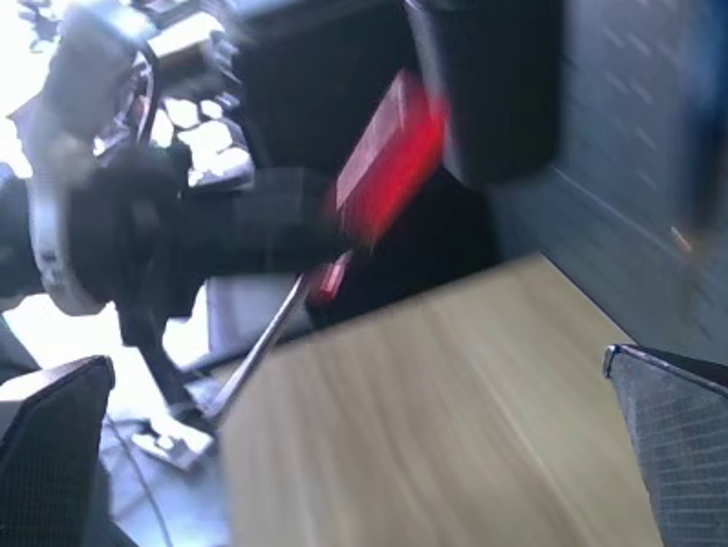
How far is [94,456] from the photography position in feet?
0.300

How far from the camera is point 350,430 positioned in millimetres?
478

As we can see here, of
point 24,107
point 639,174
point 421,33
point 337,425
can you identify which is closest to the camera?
point 24,107

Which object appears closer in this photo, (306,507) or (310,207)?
(310,207)

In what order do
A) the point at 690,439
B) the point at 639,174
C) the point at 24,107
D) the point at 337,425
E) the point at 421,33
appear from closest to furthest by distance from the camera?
1. the point at 690,439
2. the point at 24,107
3. the point at 421,33
4. the point at 639,174
5. the point at 337,425

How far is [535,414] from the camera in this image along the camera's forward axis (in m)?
0.446

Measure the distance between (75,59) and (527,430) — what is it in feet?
1.078

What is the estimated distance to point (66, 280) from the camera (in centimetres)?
24.0

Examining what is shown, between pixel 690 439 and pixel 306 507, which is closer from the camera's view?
pixel 690 439

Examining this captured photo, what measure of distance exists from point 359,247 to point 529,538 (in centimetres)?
20.4

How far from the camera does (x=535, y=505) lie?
1.277 feet

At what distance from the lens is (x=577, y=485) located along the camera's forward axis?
0.394 meters

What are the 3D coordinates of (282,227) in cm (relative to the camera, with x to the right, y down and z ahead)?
(-2.9, -1.6, 25.4)

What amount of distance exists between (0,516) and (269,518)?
388mm

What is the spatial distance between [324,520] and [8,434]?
372 mm

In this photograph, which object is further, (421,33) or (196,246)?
(421,33)

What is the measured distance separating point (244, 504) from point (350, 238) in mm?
257

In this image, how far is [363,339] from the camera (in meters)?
0.562

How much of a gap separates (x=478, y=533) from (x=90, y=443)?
1.082 feet

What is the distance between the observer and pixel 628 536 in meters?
0.361

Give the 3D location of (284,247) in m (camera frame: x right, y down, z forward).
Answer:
(-0.029, -0.009, 0.253)

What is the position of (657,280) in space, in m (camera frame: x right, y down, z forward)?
(0.163, 0.005, 0.418)

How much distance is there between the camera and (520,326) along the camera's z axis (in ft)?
1.721
